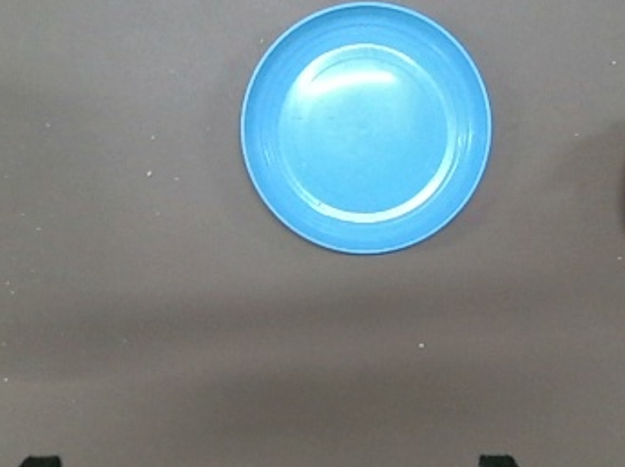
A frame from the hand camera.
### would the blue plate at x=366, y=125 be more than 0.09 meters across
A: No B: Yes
B: Yes

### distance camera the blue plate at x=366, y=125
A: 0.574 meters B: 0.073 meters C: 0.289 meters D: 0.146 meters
A: 0.574 meters

